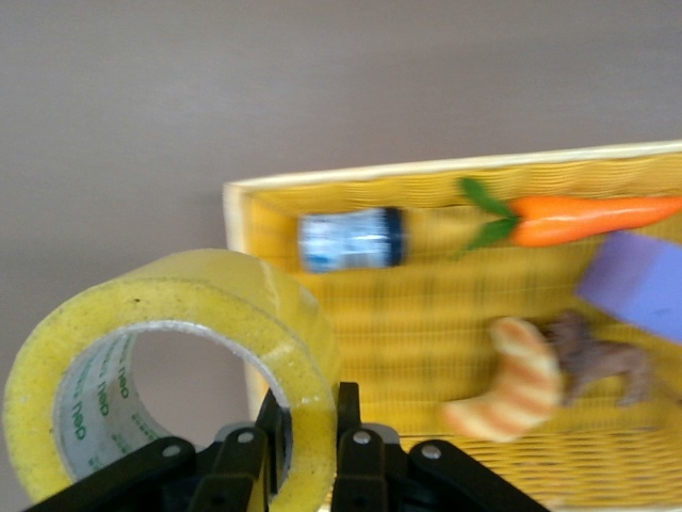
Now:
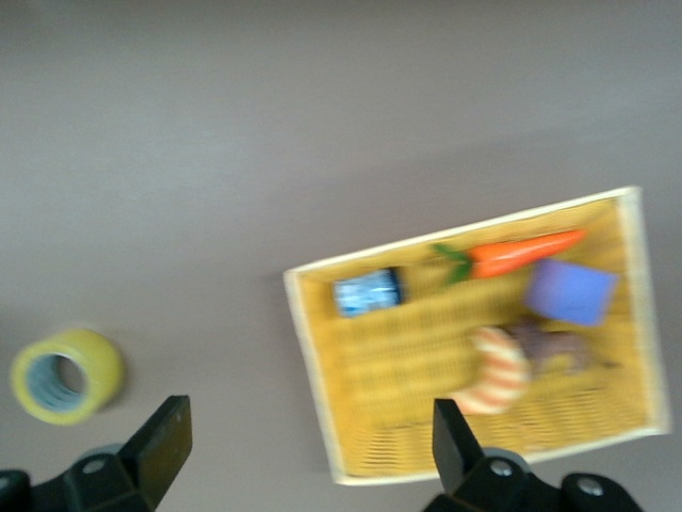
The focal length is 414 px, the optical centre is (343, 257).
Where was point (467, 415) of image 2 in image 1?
[461, 435]
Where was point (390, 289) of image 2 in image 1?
[384, 239]
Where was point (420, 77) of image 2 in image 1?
out of view
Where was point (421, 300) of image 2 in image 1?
[429, 264]
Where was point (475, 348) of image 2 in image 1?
[494, 347]
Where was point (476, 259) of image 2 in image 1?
[521, 216]
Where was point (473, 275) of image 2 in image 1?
[511, 240]
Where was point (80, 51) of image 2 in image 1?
out of view
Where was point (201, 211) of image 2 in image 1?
[122, 82]
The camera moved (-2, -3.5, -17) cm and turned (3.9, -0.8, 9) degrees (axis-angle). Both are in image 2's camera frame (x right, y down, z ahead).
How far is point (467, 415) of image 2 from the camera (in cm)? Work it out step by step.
Same point in image 1: (461, 435)
Lens distortion: small
Corrected for the turn = (461, 435) rotated by (-3.9, 0.8, -9) degrees = (501, 448)
Shift in x = 501 - 467 = 34 px
Pixels from centre = 501 - 343 = 158 px
Depth = (focal length * move right - pixels from centre * move ahead) / shift = (414 * (-2) - 158 * (-17)) / 34 = (-828 - (-2686)) / 34 = 1858 / 34 = 54.6 cm
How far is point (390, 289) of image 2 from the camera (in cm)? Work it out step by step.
Same point in image 1: (384, 239)
Lens distortion: small
Corrected for the turn = (384, 239) rotated by (-3.9, 0.8, -9) degrees = (389, 260)
Shift in y = 260 - 289 = -29 px
Pixels from centre = 260 - 257 = 3 px
Depth = (focal length * move down - pixels from centre * move ahead) / shift = (414 * (-3.5) - 3 * (-17)) / (-29) = (-1449 - (-51)) / (-29) = -1398 / (-29) = 48.2 cm
